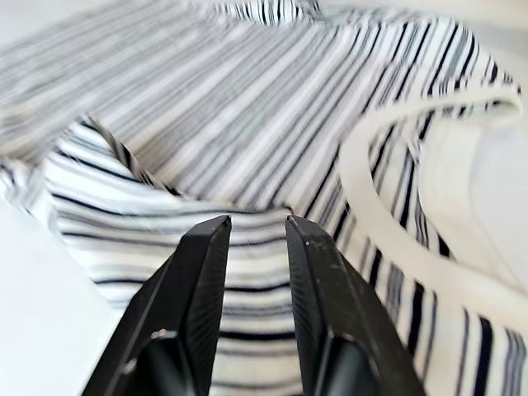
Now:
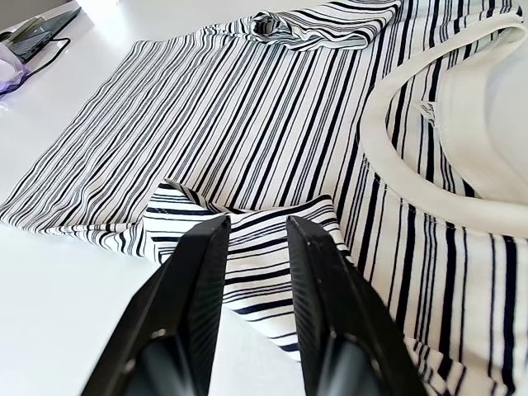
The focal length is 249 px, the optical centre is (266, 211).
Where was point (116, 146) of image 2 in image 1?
[64, 80]
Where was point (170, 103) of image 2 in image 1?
[145, 56]
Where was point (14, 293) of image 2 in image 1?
out of view
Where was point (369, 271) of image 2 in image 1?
hidden
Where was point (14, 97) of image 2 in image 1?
out of view
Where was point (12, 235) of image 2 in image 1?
out of view
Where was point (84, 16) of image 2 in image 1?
out of view
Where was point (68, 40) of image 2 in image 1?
out of view
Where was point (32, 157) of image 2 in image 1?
out of view
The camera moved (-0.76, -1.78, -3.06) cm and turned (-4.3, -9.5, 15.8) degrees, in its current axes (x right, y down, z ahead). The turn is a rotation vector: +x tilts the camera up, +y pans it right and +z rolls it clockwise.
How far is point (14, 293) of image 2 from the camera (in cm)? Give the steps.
Match in image 1: out of view, so can't triangulate
Depth by eye ~ 21.3 cm
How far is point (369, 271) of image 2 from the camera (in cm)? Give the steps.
Match in image 1: hidden, so can't triangulate
Depth by eye ~ 13.9 cm
